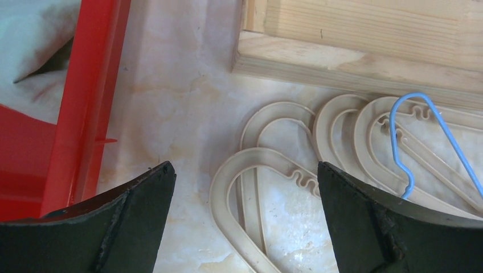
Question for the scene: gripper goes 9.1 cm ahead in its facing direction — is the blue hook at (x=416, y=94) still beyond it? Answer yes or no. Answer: no
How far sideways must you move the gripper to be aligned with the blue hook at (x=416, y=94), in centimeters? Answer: 13 cm to the right
